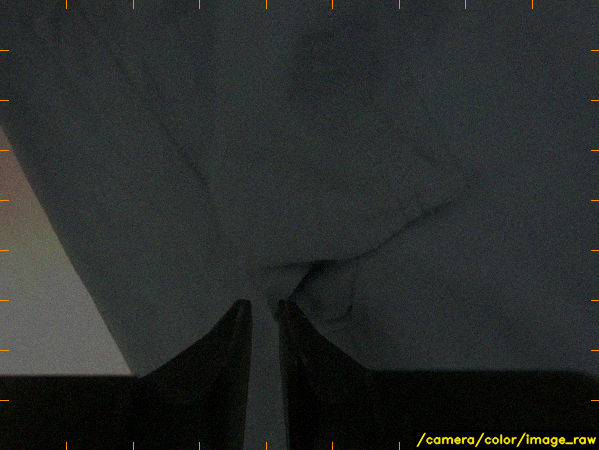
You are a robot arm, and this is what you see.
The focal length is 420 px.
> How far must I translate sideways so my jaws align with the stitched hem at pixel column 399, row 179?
Right 4.6 cm.
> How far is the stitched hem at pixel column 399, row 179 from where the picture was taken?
Approximately 14.2 cm.
